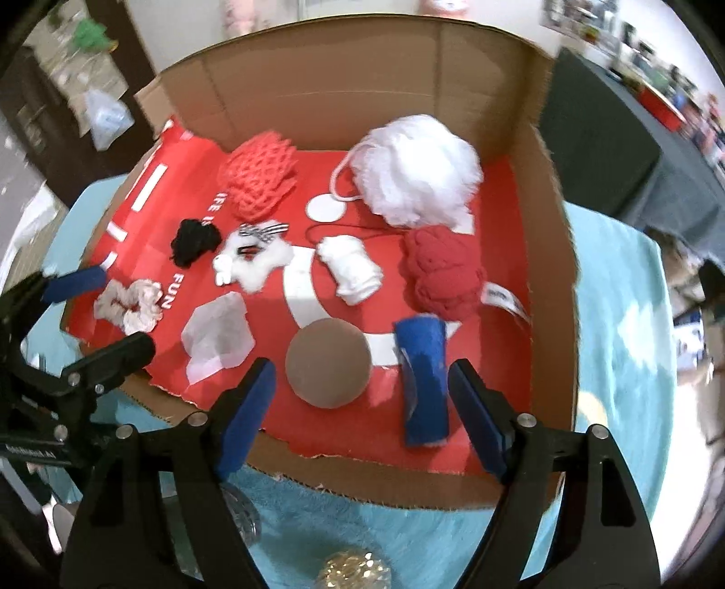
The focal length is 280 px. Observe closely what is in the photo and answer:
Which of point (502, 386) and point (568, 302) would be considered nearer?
point (568, 302)

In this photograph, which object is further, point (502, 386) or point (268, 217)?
point (268, 217)

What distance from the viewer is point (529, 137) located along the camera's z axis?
15.2 centimetres

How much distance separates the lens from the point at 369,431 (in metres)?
0.15

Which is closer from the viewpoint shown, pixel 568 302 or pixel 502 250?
pixel 568 302

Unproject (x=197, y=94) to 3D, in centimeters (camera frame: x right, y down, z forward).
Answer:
(-16.6, -19.8, 19.8)

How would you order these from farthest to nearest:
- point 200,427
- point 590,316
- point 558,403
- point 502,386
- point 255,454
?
point 590,316
point 502,386
point 255,454
point 558,403
point 200,427

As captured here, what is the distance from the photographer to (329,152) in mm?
254

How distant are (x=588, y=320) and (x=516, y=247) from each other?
0.09 m

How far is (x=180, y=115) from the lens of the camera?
221 millimetres

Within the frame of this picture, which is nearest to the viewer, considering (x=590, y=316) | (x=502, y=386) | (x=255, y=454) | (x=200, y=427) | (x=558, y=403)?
(x=200, y=427)

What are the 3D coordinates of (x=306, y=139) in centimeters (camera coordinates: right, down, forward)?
(-5.3, -14.8, 24.7)

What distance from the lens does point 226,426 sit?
67 mm

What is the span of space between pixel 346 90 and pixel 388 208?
0.384 feet

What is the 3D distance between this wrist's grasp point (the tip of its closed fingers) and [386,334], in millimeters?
47

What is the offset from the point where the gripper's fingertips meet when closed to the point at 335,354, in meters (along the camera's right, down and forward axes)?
(-0.016, 0.002, 0.034)

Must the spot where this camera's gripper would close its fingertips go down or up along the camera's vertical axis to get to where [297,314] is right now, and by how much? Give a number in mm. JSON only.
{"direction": "up", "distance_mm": 20}

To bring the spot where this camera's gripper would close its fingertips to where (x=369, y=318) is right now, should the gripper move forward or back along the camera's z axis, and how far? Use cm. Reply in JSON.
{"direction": "forward", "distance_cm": 4.9}

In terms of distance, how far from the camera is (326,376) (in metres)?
0.16

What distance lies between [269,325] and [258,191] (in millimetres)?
101

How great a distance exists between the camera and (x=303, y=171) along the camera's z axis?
0.24 meters

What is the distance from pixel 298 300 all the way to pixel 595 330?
22.9 centimetres

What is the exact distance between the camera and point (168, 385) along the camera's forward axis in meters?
0.15

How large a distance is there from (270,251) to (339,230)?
0.05 m

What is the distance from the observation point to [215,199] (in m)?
0.25

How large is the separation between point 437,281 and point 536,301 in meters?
0.06

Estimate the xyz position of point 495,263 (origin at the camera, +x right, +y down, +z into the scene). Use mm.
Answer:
(96, -18, 181)
